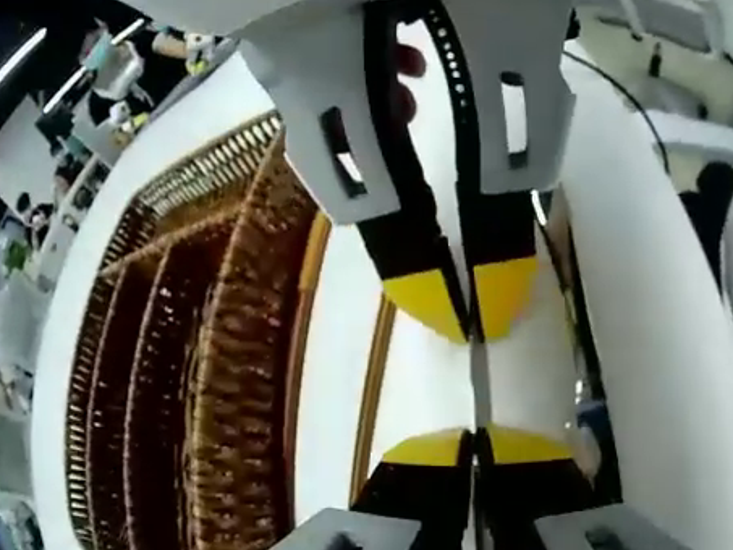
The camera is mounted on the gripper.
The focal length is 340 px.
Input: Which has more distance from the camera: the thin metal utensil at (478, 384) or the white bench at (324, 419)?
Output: white bench
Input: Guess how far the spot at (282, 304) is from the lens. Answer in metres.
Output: 0.177
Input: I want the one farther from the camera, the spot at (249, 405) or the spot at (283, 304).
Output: spot at (283, 304)
